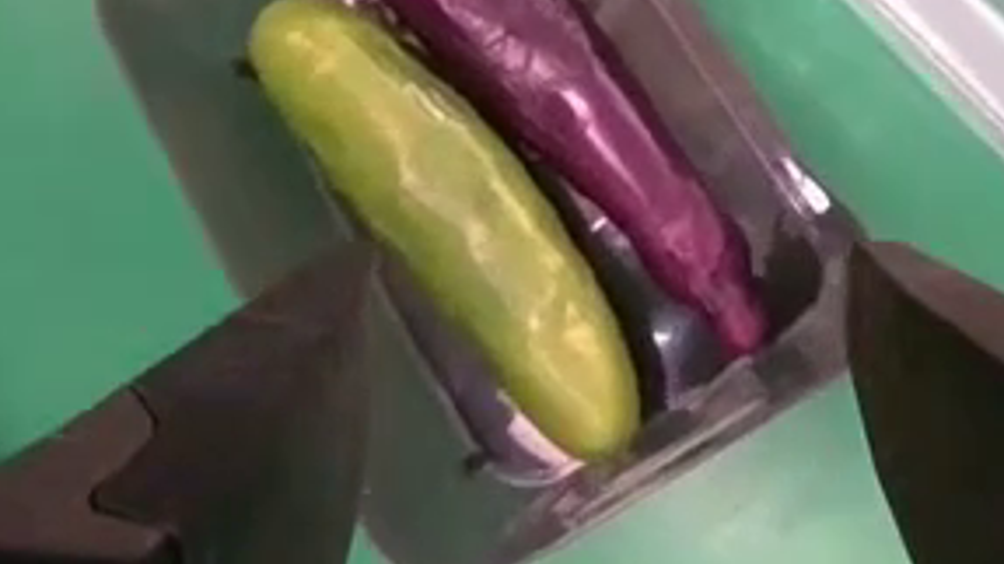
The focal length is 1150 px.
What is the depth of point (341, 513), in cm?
9.3
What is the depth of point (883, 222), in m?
0.338
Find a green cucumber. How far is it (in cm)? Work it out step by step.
Pixel: (442, 218)
Opposite edges: (277, 2), (638, 430)
Span in pixels = sqrt((638 - 277)^2 + (430 - 2)^2) = 560 px
Physical span ≈ 16.1 cm
Distance from the camera = focal length * physical span / span in pixels = 1150 * 16.1 / 560 = 33.1 cm
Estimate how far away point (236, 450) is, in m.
0.068
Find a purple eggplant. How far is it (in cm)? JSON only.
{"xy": [557, 110], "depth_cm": 32.4}
